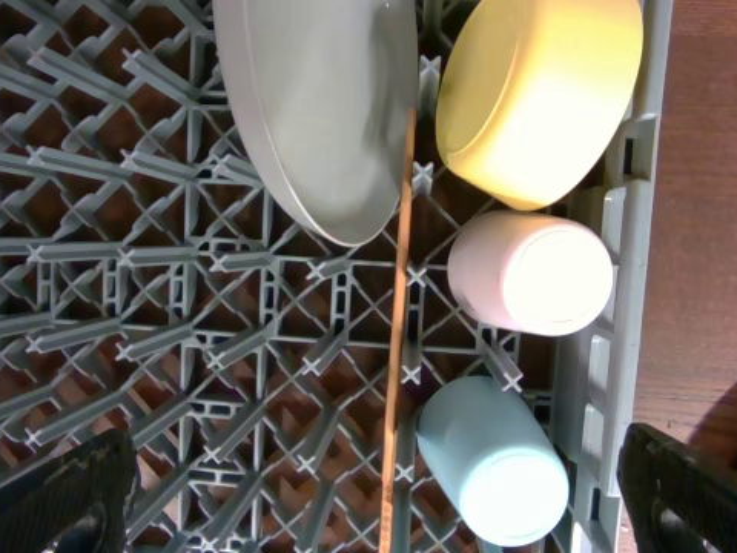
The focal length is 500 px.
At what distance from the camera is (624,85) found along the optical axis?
0.203m

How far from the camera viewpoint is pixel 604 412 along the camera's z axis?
0.254 meters

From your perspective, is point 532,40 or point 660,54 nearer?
point 532,40

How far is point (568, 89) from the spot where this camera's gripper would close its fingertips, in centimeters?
17.5

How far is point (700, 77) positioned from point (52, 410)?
20.27 inches

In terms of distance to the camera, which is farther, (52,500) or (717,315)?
(717,315)

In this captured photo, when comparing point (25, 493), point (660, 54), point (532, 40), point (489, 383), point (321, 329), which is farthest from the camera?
point (321, 329)

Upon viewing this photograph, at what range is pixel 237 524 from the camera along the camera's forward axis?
33.6 centimetres

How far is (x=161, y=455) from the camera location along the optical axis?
360mm

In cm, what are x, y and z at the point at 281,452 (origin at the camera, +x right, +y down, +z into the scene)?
(-6.2, 12.6, 35.8)

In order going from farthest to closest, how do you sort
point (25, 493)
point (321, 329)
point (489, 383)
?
point (321, 329)
point (489, 383)
point (25, 493)

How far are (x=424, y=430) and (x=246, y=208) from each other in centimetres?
19.3

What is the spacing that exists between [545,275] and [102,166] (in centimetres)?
28.3

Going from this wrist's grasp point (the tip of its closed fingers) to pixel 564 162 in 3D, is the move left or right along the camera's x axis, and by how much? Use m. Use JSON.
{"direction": "right", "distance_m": 0.085}

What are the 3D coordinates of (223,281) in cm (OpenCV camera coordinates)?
(-10.3, 0.4, 35.6)

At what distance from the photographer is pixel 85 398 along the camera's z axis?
1.220ft

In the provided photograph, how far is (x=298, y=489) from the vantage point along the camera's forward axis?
369 mm

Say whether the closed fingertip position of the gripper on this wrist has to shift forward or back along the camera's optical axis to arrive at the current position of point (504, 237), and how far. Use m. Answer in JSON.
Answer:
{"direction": "forward", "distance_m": 0.155}

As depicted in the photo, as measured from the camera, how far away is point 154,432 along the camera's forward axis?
1.030 feet

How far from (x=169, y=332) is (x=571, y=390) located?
10.26 inches

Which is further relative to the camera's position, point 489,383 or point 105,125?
point 105,125

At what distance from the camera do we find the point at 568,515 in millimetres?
294

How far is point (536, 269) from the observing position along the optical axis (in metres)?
0.237

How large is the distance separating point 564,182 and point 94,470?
0.695 ft

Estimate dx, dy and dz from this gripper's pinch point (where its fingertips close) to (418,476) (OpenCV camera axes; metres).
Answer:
(0.034, 0.110, 0.261)

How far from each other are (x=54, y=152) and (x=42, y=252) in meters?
0.058

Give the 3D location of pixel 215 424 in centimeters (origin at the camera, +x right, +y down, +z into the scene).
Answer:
(-10.9, 10.6, 35.9)
